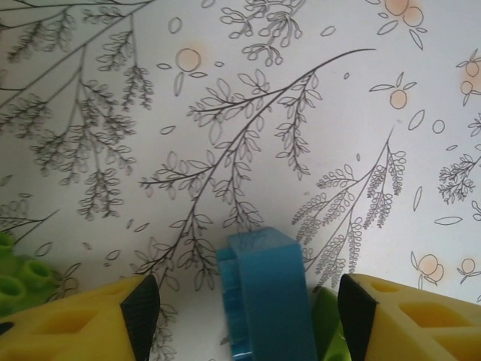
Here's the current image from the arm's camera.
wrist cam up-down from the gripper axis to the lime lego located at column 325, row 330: Down 3 centimetres.
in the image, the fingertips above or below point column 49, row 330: Above.
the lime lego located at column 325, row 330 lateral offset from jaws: Right 3 centimetres.
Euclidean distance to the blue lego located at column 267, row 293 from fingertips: 1 centimetre.
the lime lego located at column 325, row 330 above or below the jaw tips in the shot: Below.
